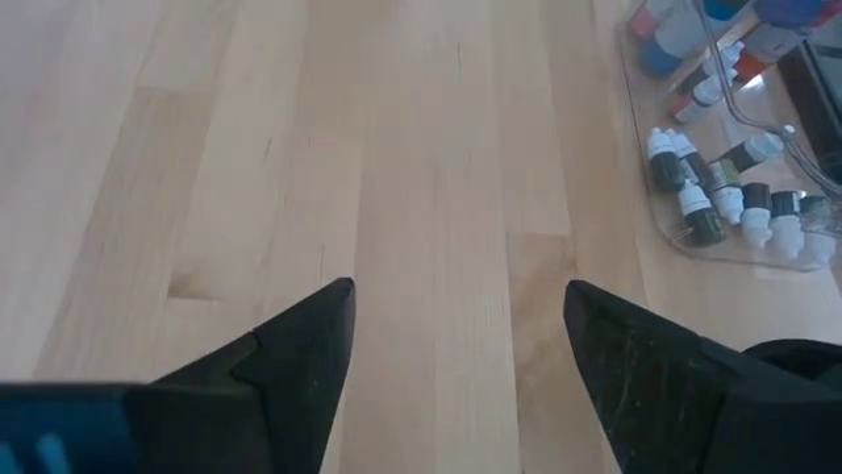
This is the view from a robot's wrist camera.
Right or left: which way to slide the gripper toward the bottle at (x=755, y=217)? Right
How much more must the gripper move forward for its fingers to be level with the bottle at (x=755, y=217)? 18 cm
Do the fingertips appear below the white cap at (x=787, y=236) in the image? Yes
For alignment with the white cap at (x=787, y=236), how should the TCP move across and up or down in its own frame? 25 cm to the right; 5 cm down
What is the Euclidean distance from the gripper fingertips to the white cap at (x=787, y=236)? 31 cm
